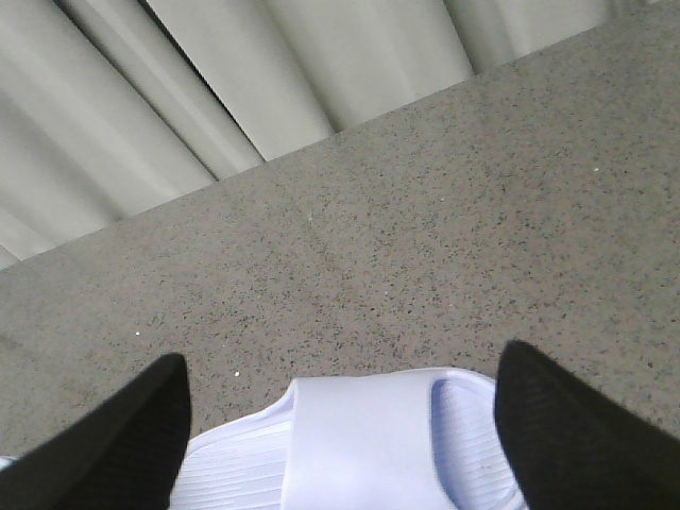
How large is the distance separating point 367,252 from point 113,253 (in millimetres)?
391

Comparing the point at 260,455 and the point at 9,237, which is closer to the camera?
the point at 260,455

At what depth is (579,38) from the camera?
50.7 cm

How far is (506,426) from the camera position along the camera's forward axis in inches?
4.36

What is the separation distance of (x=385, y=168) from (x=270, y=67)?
17.2 cm

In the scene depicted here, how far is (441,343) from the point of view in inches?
13.60

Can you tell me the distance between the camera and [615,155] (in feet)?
1.26

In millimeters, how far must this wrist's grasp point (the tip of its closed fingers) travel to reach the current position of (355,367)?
255

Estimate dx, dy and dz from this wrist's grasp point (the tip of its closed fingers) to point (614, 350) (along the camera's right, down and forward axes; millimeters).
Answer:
(149, 27, 173)

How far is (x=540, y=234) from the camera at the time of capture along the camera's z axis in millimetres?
369

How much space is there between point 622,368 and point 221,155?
0.51 meters

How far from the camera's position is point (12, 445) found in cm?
49.4

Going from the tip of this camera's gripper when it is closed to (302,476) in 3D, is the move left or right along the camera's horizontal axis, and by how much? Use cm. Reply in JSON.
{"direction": "left", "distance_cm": 2.1}

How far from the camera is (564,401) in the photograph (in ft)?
0.28

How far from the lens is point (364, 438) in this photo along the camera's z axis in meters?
0.27

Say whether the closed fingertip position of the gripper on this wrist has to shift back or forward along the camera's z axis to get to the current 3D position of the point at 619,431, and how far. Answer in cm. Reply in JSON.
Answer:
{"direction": "back", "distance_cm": 4.0}

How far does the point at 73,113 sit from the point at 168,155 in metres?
0.12

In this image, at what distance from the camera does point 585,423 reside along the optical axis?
0.08 m

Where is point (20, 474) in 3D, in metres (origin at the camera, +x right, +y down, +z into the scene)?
(-0.044, 0.031, 0.071)

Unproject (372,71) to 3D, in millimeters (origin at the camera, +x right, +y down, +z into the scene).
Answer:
(32, -189, 573)

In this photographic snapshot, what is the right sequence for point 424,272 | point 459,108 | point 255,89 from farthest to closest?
point 255,89
point 459,108
point 424,272

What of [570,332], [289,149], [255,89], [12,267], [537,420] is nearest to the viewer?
[537,420]

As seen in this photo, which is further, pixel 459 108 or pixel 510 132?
pixel 459 108

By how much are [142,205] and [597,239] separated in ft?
1.92

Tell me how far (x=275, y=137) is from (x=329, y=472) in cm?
43.7

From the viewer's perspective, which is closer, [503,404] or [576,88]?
[503,404]

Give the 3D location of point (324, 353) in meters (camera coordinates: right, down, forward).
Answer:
(-0.014, 0.082, 0.388)
